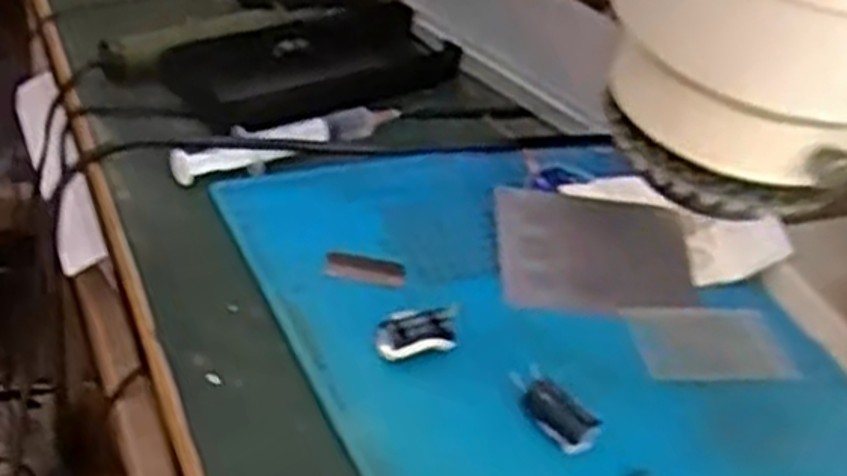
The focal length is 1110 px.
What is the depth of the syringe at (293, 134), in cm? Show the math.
Opposite edges: (168, 167), (396, 118)
Actual size: about 12.5 cm
Size in pixels = sqrt((396 - 168)^2 + (167 - 118)^2) = 233 px
Depth = focal length * actual size / size in pixels = 1110 * 12.5 / 233 = 59.5 cm
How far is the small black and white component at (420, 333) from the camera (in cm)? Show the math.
Opposite edges: (375, 343), (454, 326)
Actual size: about 3.7 cm
Size in pixels = sqrt((454 - 375)^2 + (343 - 326)^2) = 81 px
Depth = focal length * actual size / size in pixels = 1110 * 3.7 / 81 = 50.7 cm
